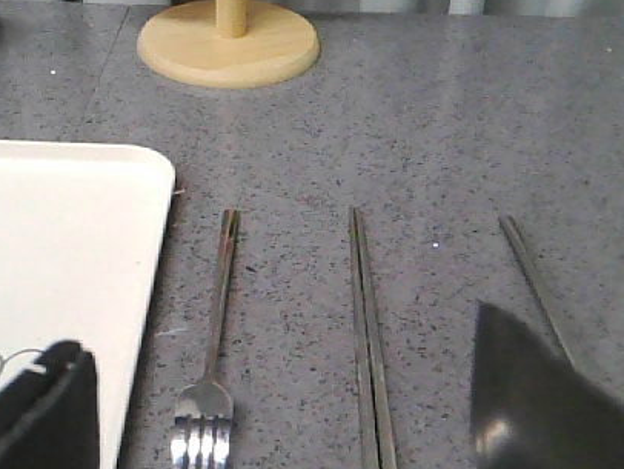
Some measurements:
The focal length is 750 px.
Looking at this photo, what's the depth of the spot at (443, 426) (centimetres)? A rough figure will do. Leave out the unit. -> 34
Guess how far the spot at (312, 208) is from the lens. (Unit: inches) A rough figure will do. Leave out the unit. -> 18
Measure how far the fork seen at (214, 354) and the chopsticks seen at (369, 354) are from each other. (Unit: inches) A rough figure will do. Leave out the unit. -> 3
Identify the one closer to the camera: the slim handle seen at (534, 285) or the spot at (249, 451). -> spot at (249, 451)
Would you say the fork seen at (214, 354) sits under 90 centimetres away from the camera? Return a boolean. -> true
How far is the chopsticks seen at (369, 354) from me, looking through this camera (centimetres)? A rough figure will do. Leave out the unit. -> 36
